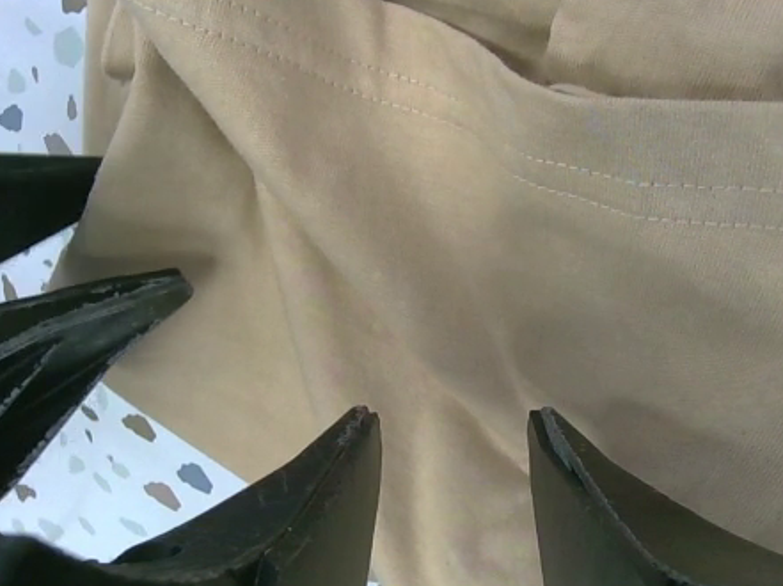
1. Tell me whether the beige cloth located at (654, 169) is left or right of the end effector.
right
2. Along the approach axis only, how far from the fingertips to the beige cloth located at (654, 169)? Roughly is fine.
about 2 cm
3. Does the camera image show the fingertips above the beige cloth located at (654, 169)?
no
